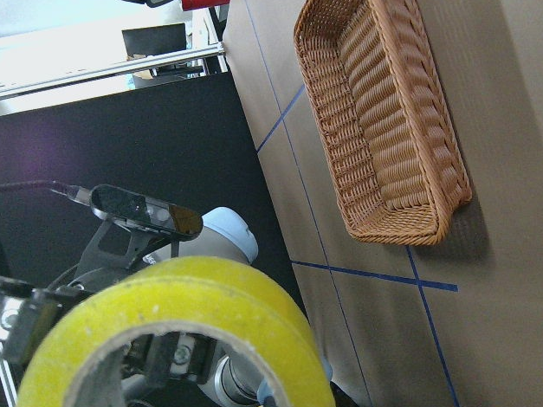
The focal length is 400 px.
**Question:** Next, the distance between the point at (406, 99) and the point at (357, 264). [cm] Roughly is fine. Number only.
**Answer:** 48

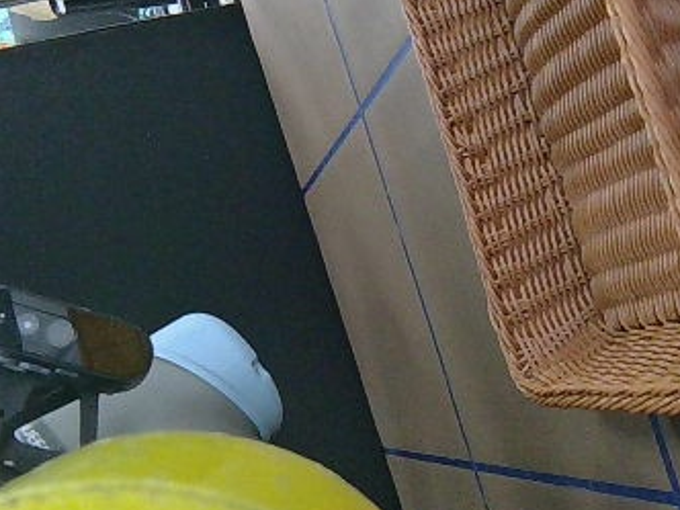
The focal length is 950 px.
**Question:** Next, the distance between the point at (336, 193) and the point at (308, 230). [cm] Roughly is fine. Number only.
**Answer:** 22

